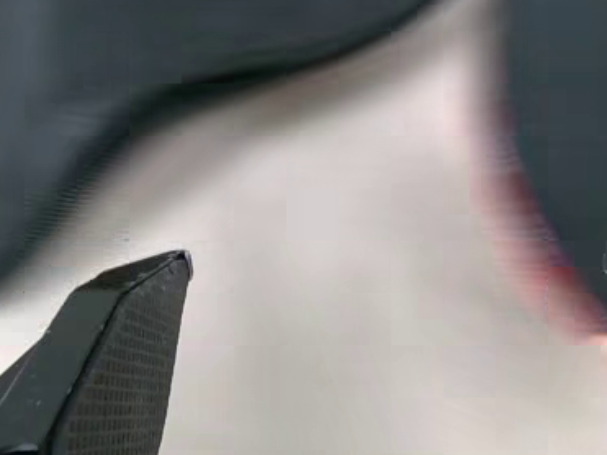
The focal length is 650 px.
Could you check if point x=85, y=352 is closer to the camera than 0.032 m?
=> No
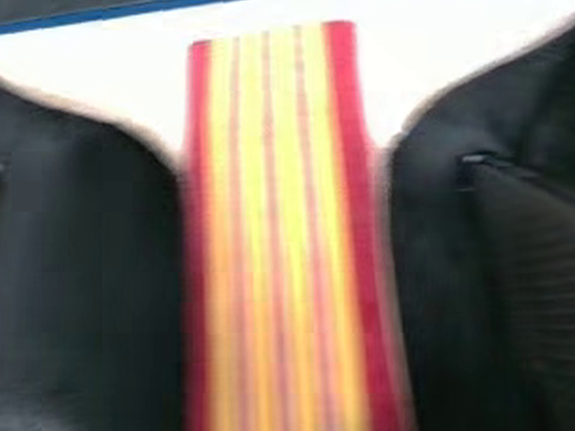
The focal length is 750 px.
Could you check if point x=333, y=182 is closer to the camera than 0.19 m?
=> Yes
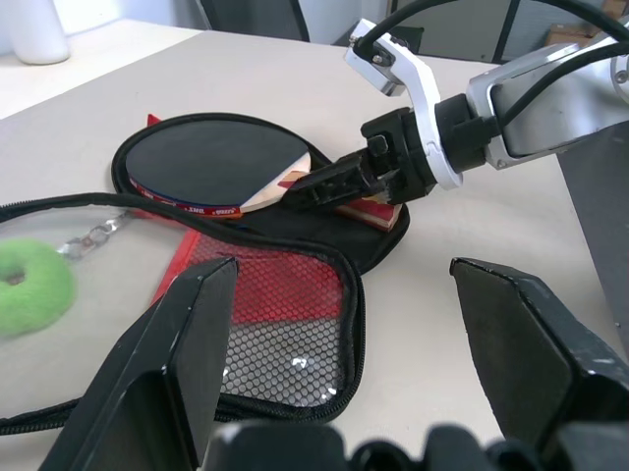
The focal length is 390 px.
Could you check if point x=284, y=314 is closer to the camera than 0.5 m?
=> Yes
